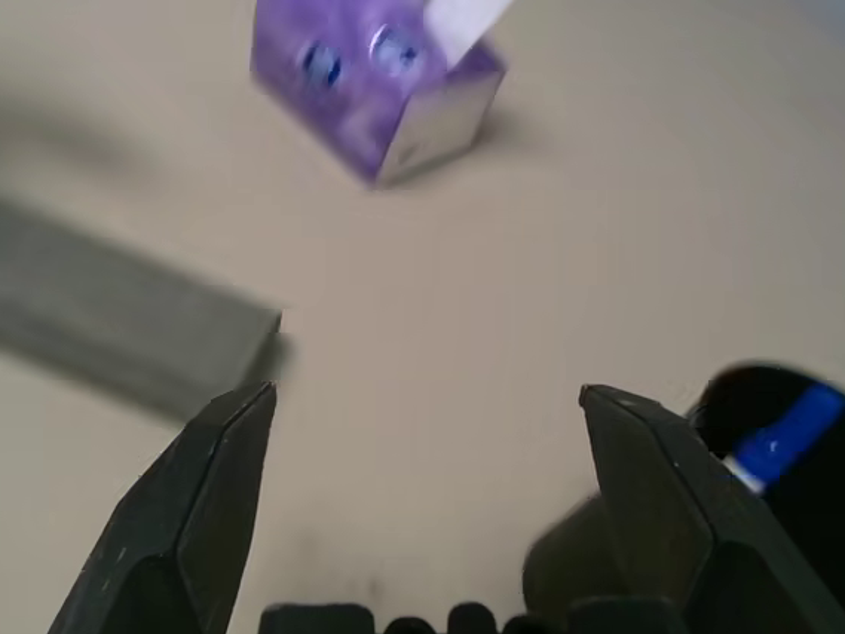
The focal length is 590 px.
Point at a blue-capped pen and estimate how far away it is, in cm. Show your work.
Position in the image: (777, 437)
Opposite edges: (775, 420), (804, 452)
Span in the image = √((804 − 775)² + (452 − 420)²) = 43 px
Real span ≈ 1.3 cm
Depth = focal length × real span / span in the image = 590 × 1.3 / 43 = 17.8 cm
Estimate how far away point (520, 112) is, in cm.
44.3
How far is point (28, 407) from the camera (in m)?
0.214
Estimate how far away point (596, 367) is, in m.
0.310
